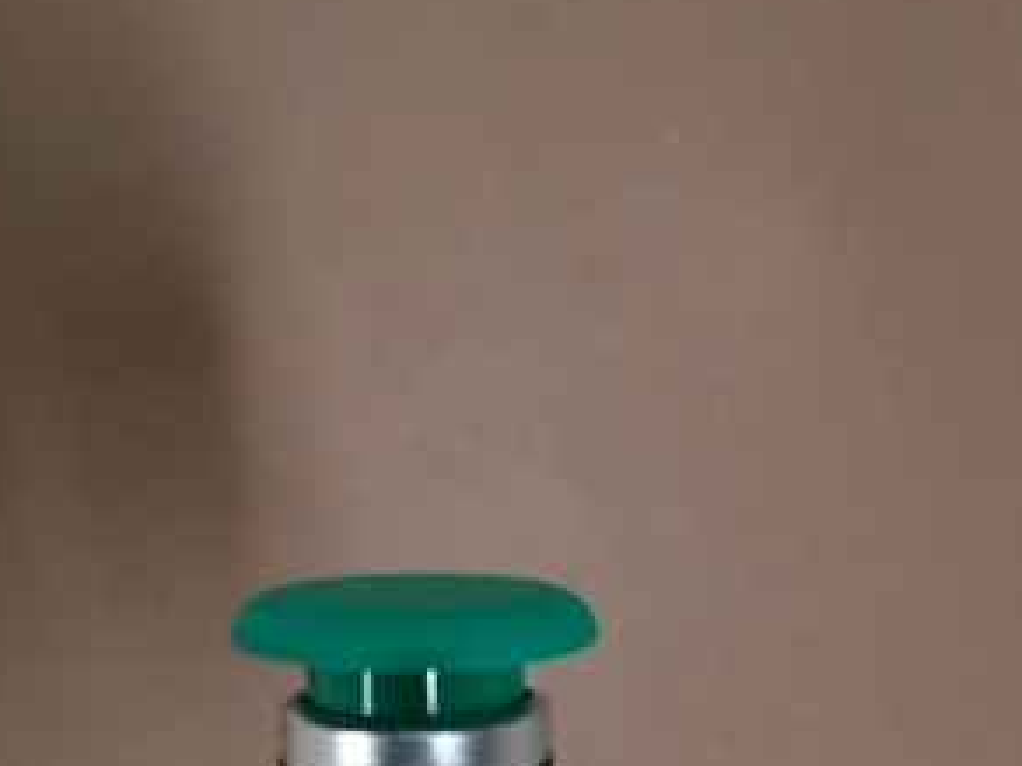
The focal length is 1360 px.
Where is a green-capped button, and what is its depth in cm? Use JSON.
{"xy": [397, 648], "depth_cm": 13.7}
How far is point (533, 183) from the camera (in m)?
0.37
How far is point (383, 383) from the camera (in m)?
0.38
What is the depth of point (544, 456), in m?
0.39
